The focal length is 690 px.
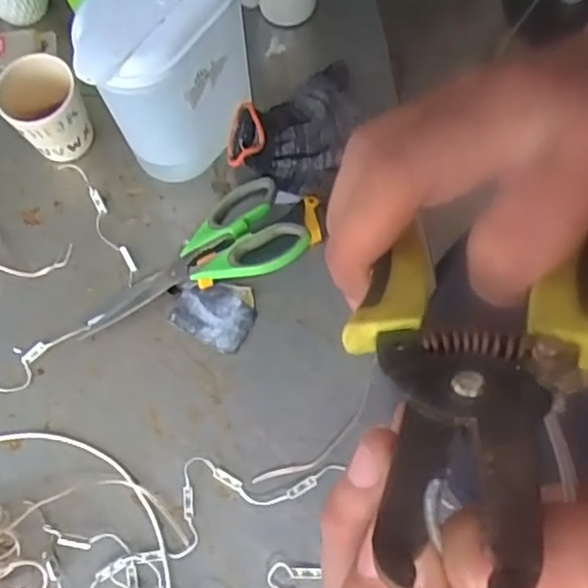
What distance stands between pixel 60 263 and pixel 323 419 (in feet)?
0.927

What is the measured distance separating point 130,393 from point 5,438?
11.7 cm

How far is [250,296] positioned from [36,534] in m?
0.270

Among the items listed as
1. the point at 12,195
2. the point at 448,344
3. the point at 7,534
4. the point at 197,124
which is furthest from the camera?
the point at 12,195

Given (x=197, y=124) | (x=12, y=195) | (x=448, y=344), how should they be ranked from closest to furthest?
(x=448, y=344) → (x=197, y=124) → (x=12, y=195)

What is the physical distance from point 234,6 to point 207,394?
315 mm

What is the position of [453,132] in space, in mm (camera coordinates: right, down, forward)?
(44, -44, 192)

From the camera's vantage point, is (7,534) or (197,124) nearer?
(7,534)

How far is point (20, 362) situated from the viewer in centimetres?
61.1

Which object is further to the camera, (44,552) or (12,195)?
(12,195)

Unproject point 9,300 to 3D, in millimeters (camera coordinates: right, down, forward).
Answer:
(-268, 6, 630)

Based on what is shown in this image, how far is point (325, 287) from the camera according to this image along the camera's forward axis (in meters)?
0.617

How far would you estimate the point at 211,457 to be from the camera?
22.80 inches

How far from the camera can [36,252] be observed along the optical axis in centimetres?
64.0

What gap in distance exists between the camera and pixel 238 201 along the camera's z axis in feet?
2.144

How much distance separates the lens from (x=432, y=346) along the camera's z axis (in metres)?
0.171

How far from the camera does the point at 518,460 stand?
0.144 m

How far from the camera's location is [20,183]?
0.673 meters

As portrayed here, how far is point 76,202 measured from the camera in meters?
0.656

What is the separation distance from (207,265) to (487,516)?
0.489 metres

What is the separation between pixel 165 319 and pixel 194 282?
0.043 metres

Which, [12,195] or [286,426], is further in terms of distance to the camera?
[12,195]

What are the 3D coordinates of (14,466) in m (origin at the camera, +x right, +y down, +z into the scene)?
(-0.244, 0.151, 0.583)
